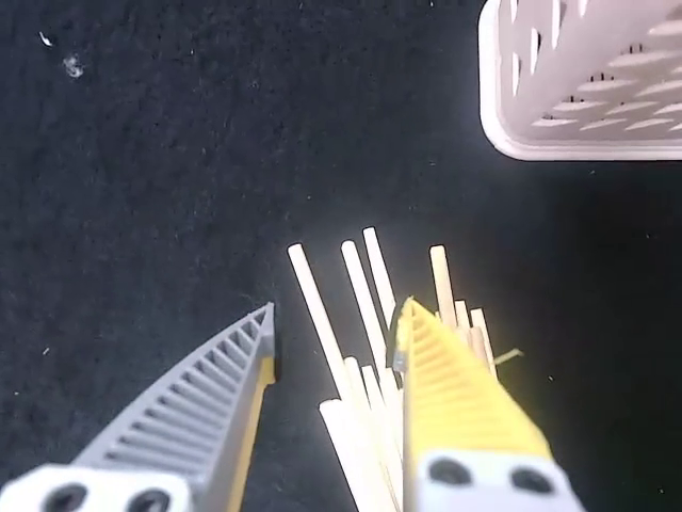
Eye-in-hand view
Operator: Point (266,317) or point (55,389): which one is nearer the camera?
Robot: point (266,317)
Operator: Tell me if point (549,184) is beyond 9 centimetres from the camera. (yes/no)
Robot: yes
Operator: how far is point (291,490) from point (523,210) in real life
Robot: 14.0 centimetres
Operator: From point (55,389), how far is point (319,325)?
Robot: 10.4 centimetres
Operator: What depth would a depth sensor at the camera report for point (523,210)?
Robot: 19.3 centimetres
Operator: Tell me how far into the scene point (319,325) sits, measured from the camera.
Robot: 18.8 centimetres
